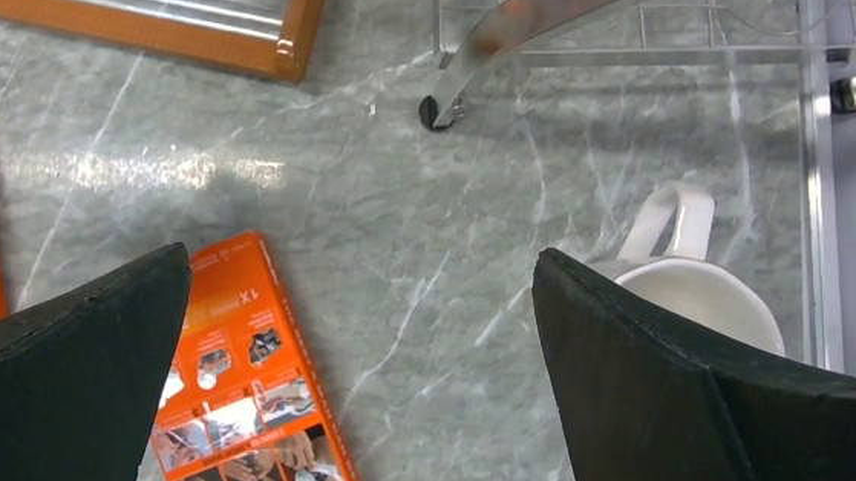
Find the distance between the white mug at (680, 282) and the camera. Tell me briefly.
In this image, the depth of the white mug at (680, 282) is roughly 25.9 cm.
